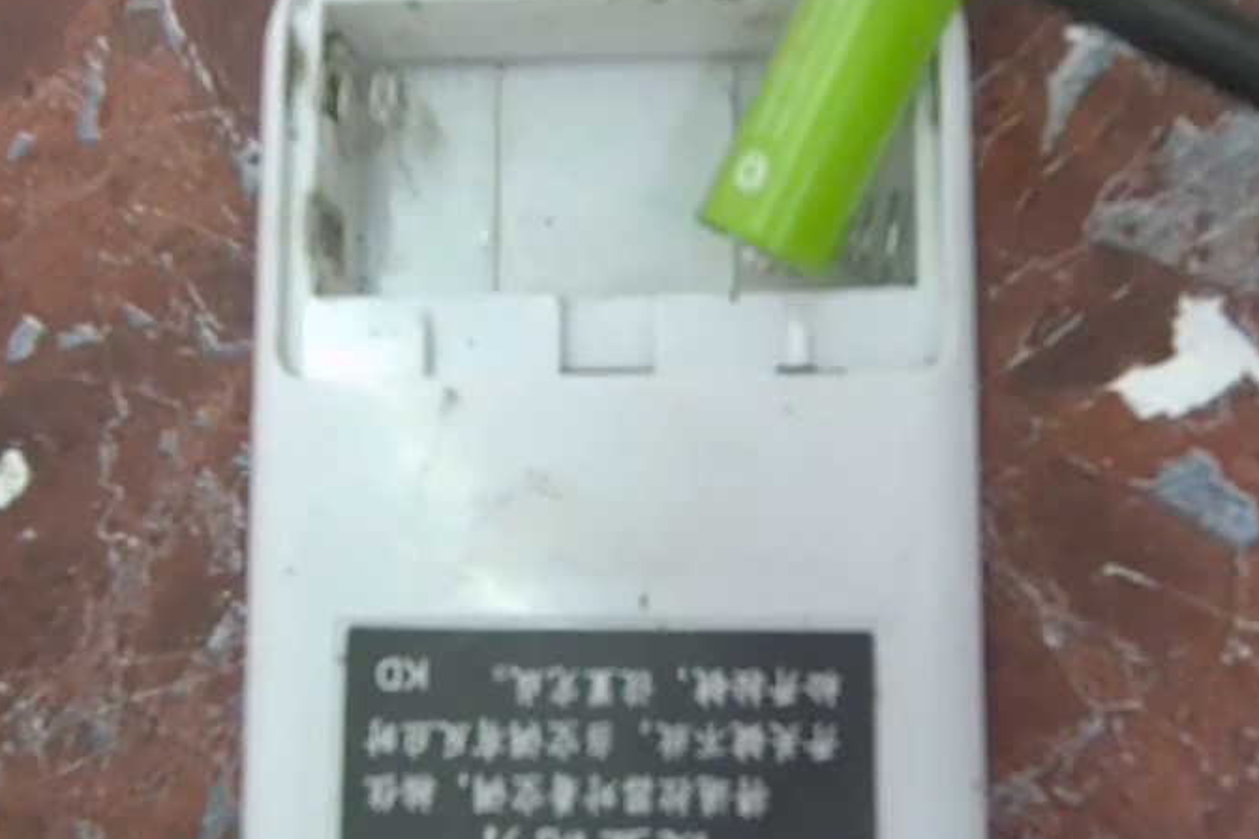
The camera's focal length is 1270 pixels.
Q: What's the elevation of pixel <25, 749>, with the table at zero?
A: 0.0 centimetres
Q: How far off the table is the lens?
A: 10.7 centimetres
